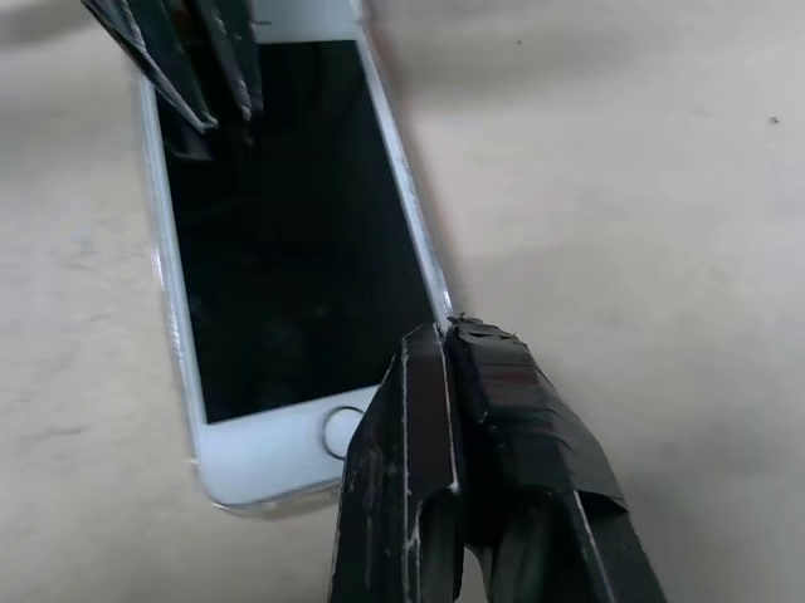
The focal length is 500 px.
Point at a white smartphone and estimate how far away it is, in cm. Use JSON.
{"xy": [297, 361], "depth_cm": 9.9}
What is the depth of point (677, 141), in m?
0.12
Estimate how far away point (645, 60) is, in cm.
12.9
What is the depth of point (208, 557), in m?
0.09
